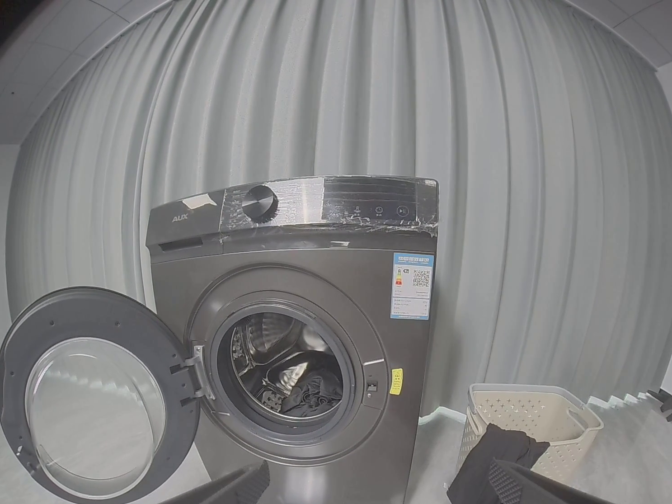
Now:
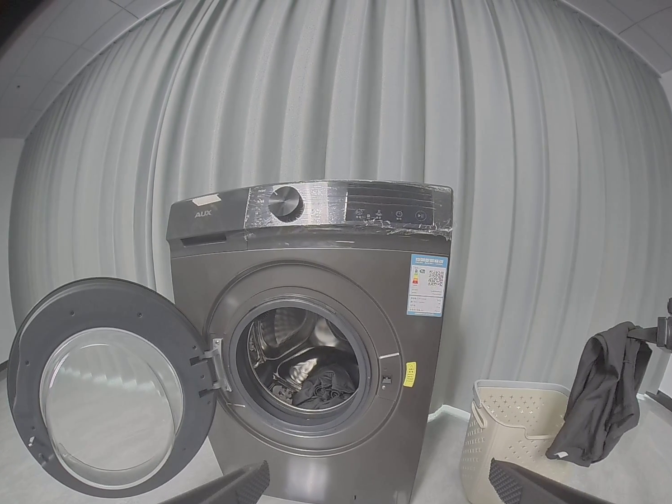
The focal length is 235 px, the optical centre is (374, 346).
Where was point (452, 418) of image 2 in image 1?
[449, 421]
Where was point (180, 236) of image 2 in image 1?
[158, 242]
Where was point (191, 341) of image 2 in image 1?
[170, 349]
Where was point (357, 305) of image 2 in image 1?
[338, 309]
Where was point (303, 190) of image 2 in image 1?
[278, 190]
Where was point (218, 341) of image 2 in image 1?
[199, 348]
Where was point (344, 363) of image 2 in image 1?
[333, 368]
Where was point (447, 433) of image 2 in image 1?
[443, 437]
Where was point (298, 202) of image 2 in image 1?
[271, 202]
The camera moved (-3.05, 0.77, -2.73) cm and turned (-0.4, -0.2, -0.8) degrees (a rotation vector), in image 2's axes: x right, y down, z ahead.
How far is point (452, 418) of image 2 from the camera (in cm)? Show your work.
In image 1: (449, 421)
Lens distortion: small
With the camera's turn undone = (449, 421) rotated by (0.4, 0.2, 0.8) degrees = (449, 420)
Shift in x = 449 - 452 = -3 px, too small to triangulate
Depth by eye ≈ 113.6 cm
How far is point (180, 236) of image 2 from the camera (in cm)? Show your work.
In image 1: (158, 242)
Lens distortion: too large to triangulate
Depth by eye ≈ 38.4 cm
